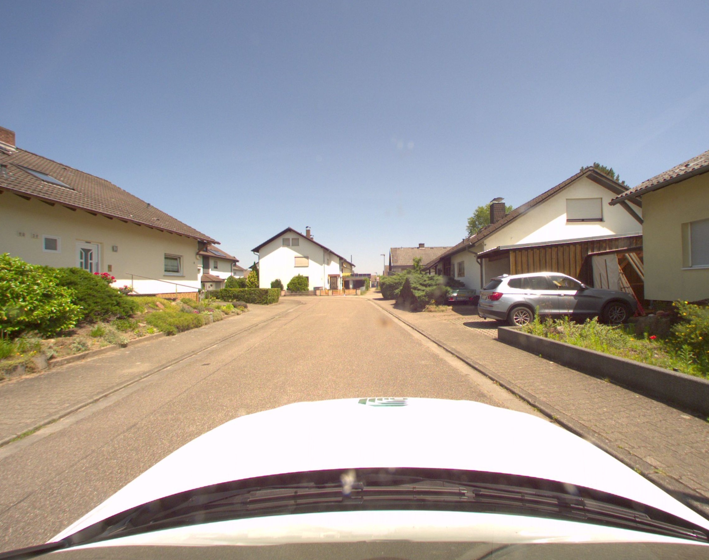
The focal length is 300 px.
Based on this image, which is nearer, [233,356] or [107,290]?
[233,356]

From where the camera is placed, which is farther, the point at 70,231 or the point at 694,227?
the point at 70,231

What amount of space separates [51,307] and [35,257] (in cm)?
506

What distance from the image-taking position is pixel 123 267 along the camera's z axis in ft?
45.3

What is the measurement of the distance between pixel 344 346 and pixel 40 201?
1105cm

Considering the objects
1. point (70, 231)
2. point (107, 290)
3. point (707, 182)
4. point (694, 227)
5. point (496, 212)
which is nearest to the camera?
point (707, 182)

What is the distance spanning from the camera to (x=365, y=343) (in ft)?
25.8

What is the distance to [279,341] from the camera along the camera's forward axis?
8517mm

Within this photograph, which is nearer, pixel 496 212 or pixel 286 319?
pixel 286 319

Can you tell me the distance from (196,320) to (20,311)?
5.35 m

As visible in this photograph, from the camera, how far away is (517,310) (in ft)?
29.2

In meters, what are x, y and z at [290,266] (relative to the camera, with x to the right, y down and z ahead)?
(-8.80, -1.86, 43.98)

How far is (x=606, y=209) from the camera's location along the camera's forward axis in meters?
14.6

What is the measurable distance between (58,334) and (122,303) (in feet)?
7.49

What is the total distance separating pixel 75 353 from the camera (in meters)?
6.93

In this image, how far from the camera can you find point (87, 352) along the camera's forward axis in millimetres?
7111

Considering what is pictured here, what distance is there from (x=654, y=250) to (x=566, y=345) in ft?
20.6

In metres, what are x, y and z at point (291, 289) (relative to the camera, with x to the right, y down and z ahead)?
(-8.15, 1.26, 41.02)

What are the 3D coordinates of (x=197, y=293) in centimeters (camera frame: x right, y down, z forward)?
(-908, 82, 1866)

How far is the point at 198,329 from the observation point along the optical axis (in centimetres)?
1137

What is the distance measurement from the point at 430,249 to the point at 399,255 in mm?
5421

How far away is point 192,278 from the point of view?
60.2ft

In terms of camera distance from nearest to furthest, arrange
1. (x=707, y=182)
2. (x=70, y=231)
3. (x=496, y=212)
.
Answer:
(x=707, y=182)
(x=70, y=231)
(x=496, y=212)
